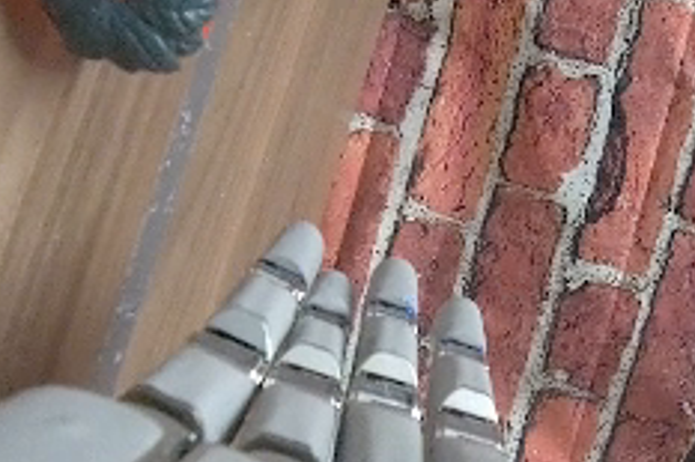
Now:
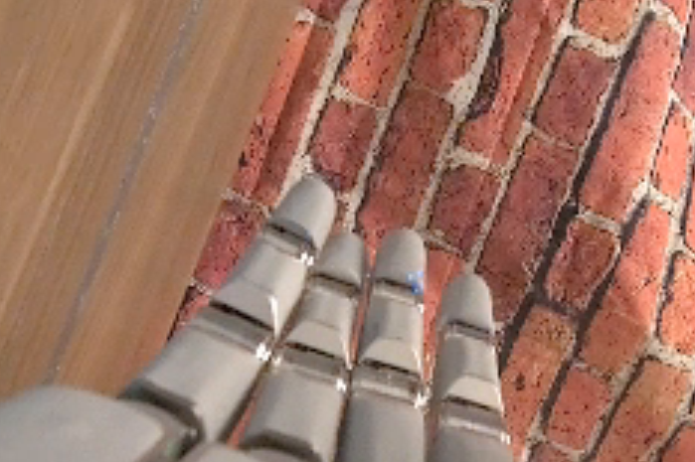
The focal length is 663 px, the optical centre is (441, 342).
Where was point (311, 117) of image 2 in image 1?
[379, 247]
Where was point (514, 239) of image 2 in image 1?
[669, 374]
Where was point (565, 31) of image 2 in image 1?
out of view
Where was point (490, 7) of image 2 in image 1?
[602, 73]
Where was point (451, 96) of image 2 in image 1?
[561, 195]
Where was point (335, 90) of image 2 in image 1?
[407, 209]
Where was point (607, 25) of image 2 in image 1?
out of view
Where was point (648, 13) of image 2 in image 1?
out of view
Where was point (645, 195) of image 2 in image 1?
out of view
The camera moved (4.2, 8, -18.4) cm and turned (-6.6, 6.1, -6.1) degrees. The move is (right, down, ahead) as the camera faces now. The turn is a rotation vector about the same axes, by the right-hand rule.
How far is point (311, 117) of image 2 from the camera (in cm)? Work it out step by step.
Match in image 1: (379, 247)
Lens distortion: small, but non-square pixels can throw off triangulation
Depth by eye: about 70.2 cm
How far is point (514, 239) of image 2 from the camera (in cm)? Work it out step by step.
Match in image 1: (669, 374)
Lens distortion: small, but non-square pixels can throw off triangulation
Depth by eye: about 71.2 cm
